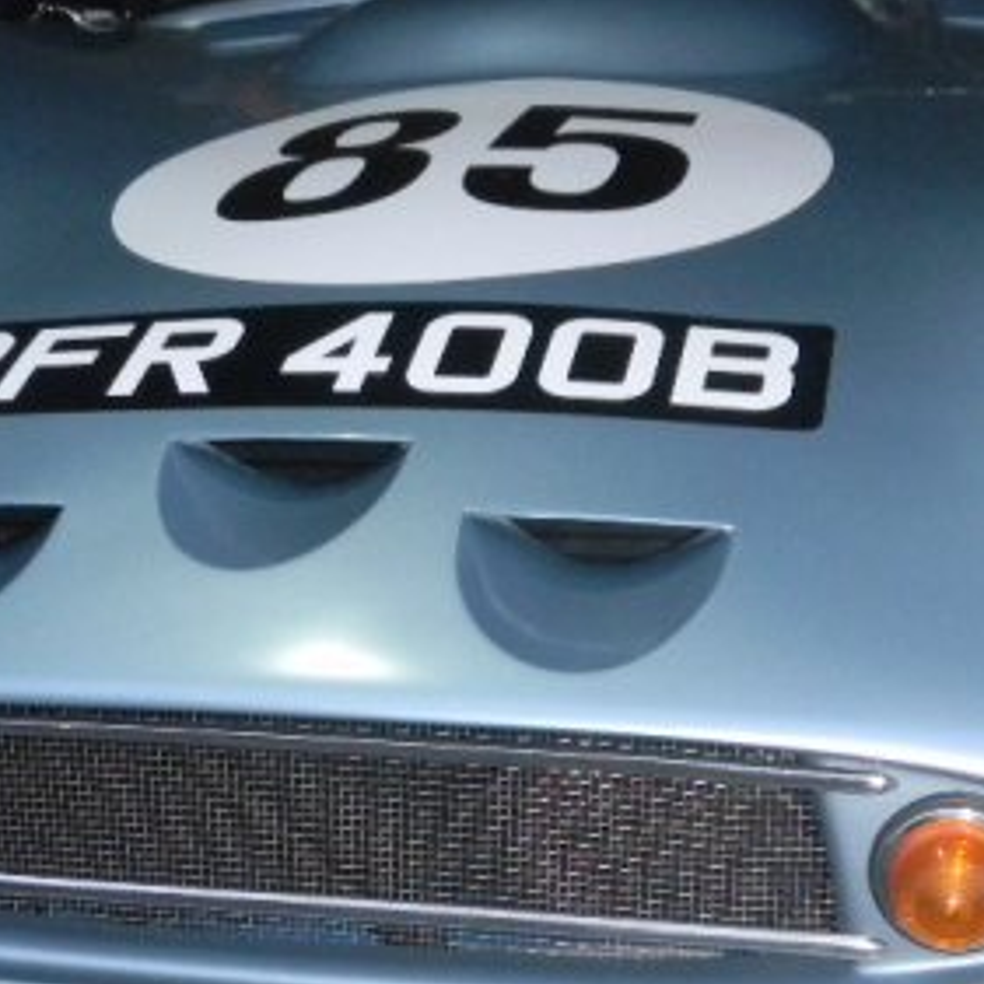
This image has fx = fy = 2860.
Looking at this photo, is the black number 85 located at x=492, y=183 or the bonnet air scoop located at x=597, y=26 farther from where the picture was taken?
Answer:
the bonnet air scoop
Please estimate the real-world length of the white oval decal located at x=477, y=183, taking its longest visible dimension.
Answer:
around 39 cm
